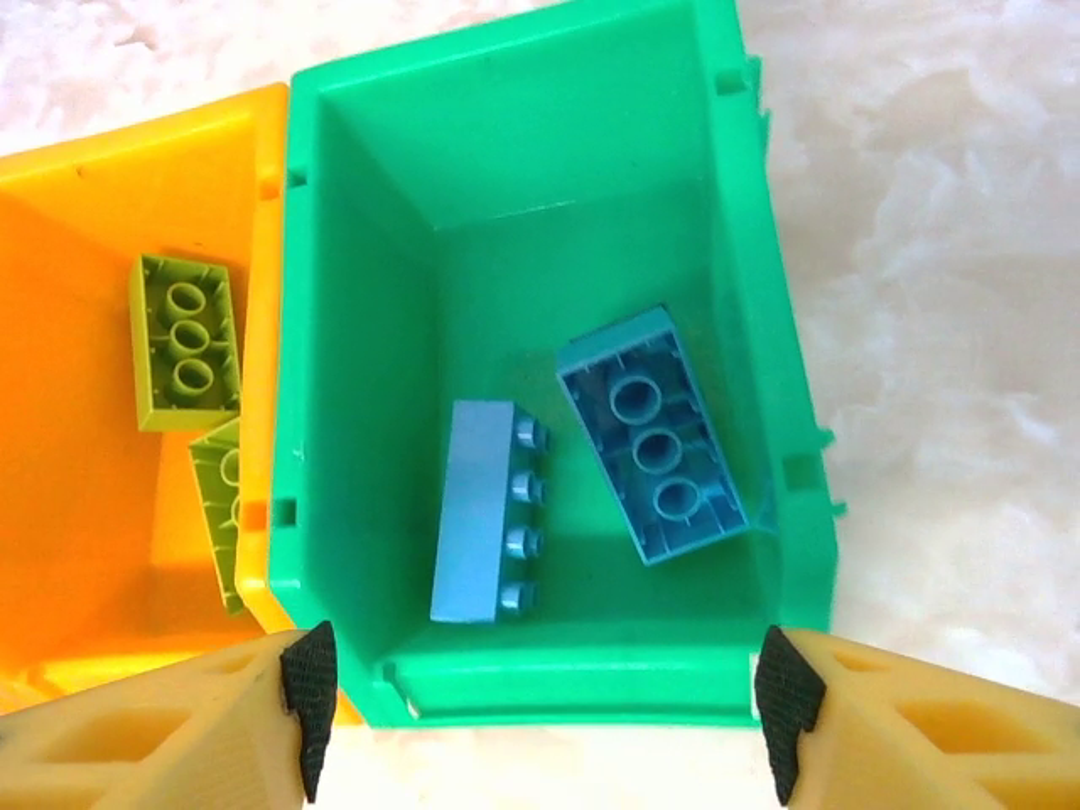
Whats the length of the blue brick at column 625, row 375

~0.066 metres.

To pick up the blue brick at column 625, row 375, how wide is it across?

~0.030 metres.

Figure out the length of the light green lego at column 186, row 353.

~0.066 metres.

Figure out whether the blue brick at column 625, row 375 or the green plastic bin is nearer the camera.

The blue brick.

